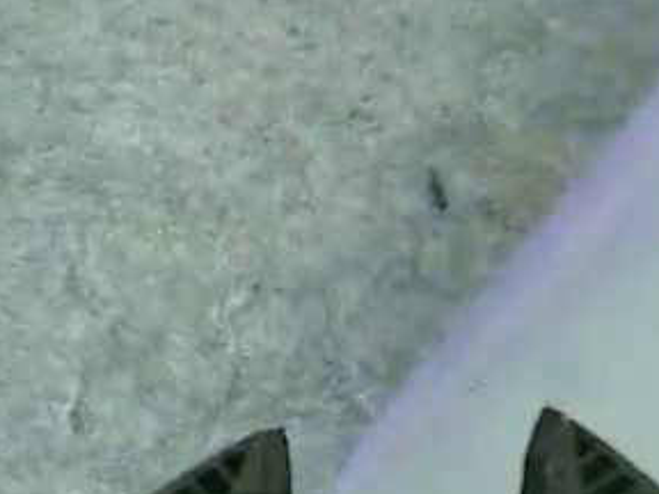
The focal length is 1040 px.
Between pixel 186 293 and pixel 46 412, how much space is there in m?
0.050

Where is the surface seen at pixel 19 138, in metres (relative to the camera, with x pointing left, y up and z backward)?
(0.084, 0.029, -0.285)

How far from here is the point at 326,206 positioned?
1.002ft

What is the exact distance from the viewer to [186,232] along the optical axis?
295 mm

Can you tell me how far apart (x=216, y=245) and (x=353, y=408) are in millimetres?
63

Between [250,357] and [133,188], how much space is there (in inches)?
2.29

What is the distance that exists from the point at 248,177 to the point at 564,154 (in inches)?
3.91

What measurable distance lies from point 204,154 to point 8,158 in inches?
2.10

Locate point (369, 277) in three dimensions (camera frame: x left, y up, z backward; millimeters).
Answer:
(-12, -9, -308)

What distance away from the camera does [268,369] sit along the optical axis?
0.978 ft

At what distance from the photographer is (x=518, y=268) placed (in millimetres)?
325

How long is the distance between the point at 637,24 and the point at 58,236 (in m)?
0.190

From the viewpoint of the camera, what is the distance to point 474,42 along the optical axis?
0.318 metres

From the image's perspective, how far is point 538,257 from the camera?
323 millimetres

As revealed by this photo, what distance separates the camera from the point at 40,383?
0.930 ft

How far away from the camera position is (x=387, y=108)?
31.1 centimetres

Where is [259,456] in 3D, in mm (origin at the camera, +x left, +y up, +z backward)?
(8, -25, -125)

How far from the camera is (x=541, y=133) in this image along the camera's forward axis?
322mm
